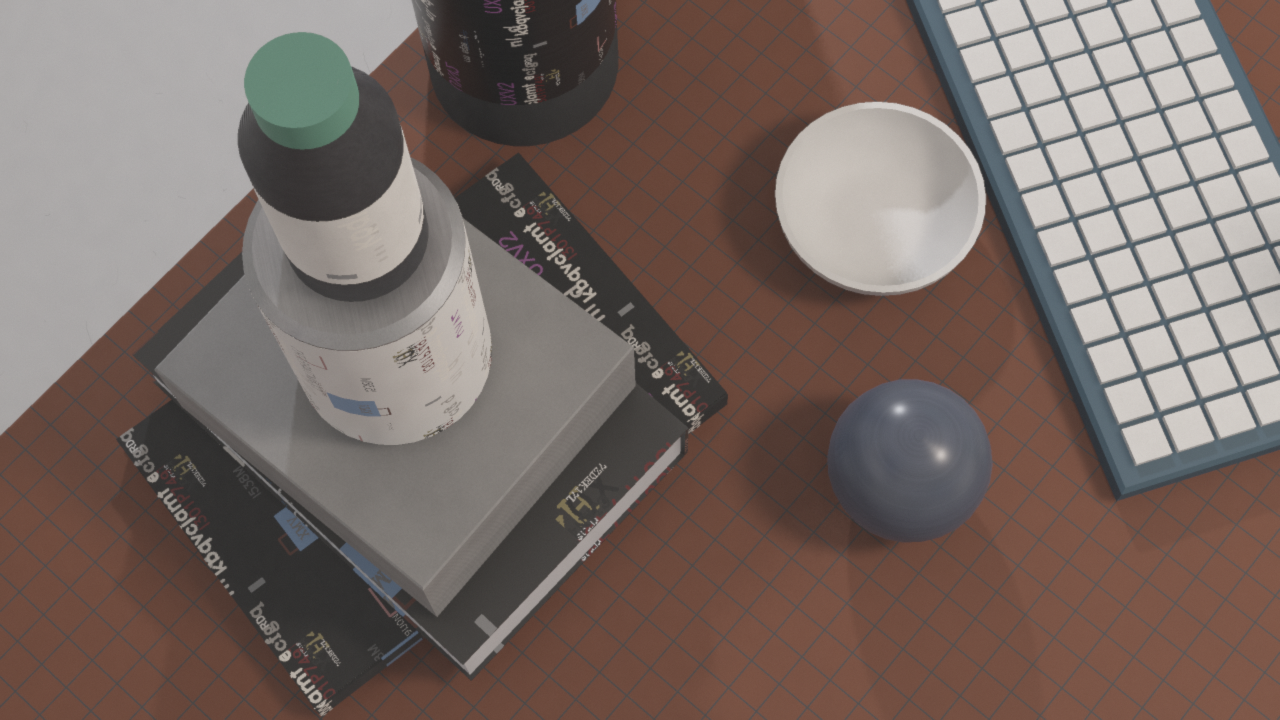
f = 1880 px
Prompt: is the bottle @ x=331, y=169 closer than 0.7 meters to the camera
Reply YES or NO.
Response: YES

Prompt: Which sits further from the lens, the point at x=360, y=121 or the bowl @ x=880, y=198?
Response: the bowl @ x=880, y=198

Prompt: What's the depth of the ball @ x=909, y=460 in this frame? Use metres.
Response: Estimated at 0.734 meters.

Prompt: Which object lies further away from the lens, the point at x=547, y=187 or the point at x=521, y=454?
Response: I'd go with the point at x=547, y=187.

